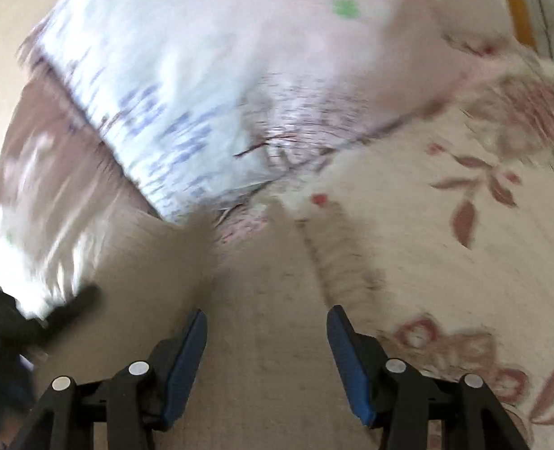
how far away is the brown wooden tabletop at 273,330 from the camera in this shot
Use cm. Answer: brown wooden tabletop not found
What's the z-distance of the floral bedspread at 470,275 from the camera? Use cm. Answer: ~13.3 cm
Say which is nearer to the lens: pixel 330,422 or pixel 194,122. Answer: pixel 330,422
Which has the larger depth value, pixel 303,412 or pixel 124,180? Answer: pixel 124,180
